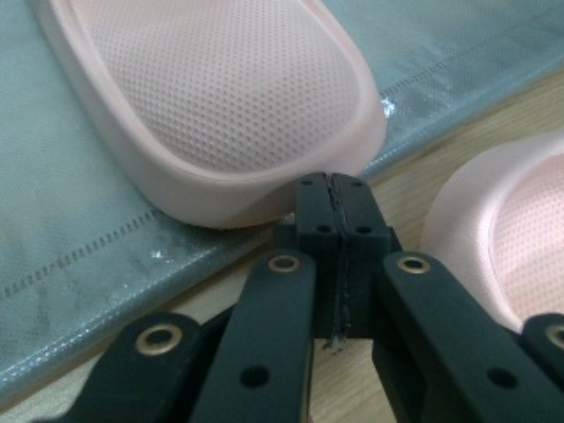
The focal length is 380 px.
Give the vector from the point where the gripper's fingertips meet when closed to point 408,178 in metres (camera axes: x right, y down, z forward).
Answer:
(0.031, -0.014, 0.029)

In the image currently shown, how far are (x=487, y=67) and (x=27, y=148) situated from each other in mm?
186

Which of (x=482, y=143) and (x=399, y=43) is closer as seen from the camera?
(x=482, y=143)

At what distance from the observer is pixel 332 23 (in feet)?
0.423

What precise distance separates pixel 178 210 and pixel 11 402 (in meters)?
0.069

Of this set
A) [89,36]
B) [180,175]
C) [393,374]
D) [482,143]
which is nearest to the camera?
[393,374]

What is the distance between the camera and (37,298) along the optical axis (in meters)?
0.118

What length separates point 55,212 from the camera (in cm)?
13.1

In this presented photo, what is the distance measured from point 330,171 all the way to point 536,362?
71 millimetres

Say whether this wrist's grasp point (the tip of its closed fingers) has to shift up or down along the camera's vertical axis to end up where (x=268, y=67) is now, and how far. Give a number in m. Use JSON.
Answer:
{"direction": "up", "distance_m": 0.046}

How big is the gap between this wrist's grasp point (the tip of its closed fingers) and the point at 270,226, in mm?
25

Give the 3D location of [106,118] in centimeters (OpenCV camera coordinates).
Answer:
(-5.2, -2.8, 11.7)

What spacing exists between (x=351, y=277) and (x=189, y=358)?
0.119ft

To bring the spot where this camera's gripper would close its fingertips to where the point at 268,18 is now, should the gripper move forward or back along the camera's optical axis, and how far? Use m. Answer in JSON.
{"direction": "forward", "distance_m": 0.019}

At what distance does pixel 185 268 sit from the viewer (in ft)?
0.392

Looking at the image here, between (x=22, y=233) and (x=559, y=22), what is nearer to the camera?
(x=22, y=233)

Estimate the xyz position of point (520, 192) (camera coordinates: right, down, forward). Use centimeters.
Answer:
(6.1, -0.5, 9.4)

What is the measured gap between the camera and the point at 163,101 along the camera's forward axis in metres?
0.112

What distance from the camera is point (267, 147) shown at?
0.351 feet

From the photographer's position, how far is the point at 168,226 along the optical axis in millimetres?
127

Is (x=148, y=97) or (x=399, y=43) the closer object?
(x=148, y=97)

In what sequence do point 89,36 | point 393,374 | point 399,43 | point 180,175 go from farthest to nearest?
point 399,43, point 89,36, point 180,175, point 393,374

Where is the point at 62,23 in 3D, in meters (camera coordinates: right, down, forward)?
(-0.071, -0.061, 0.127)

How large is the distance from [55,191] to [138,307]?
0.174 ft

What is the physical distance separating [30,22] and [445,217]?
0.188m

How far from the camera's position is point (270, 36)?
126 millimetres

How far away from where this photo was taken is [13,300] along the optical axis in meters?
0.118
